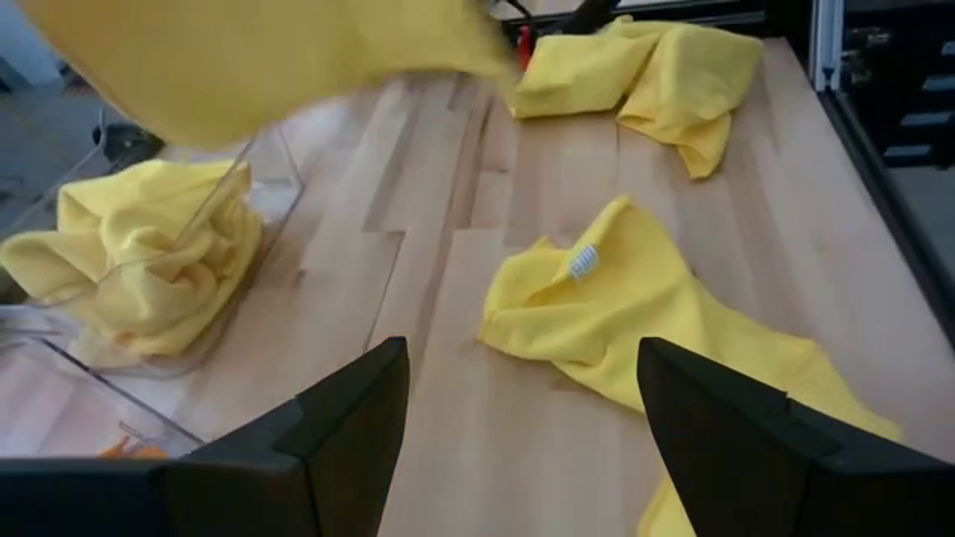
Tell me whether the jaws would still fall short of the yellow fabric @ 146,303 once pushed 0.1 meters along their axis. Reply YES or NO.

YES

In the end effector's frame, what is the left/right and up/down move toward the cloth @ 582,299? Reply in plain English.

Move 0.05 meters right and 0.06 meters down.

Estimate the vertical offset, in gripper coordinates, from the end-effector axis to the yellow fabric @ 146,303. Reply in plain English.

Shift 0.08 meters down.

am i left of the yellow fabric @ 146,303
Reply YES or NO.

NO

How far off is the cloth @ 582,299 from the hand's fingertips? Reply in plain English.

About 0.21 meters straight-line.

